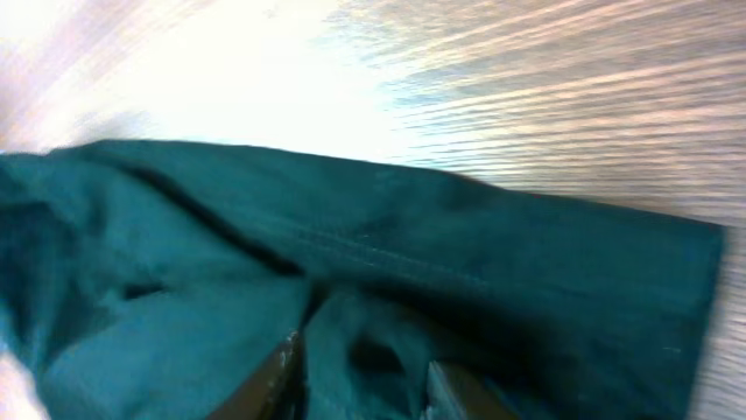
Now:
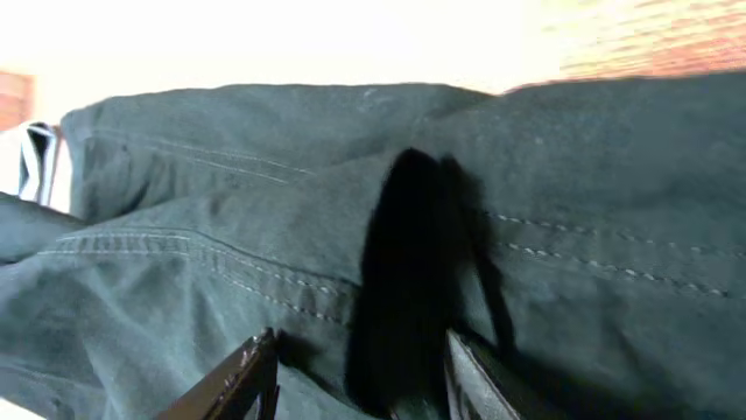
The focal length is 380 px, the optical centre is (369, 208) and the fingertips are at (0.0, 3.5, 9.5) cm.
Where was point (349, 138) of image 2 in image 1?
[362, 212]
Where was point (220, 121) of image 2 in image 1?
[235, 182]
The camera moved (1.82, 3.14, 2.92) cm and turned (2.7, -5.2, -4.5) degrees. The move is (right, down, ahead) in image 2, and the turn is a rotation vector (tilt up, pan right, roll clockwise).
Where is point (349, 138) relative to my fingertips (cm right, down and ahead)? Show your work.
In image 1: (362, 212)
Lens distortion: small
Corrected for the turn = (362, 212) rotated by (-2.7, 5.2, 4.5) degrees = (396, 231)
Parallax in y = 231 - 138 = 93 px
Pixels from centre = 231 - 208 = 23 px
Depth = (focal length × move down - pixels from centre × move ahead) / parallax = (380 × 3.14 - 23 × 2.92) / 93 = (1193.2 - 67.16) / 93 = 1126.04 / 93 = 12.1 cm
Right of the camera = (x - centre x) × depth / focal length = (349 - 369) × 12.1 / 380 = -0.6 cm
Down from the camera = (y - centre y) × depth / focal length = (138 - 208) × 12.1 / 380 = -2.2 cm
From the fingertips = (right, down, depth) - fingertips = (-0.6, -2.2, 12.1) - (0.0, 3.5, 9.5) = (-0.6, -5.7, 2.6) cm
Between the fingers? no
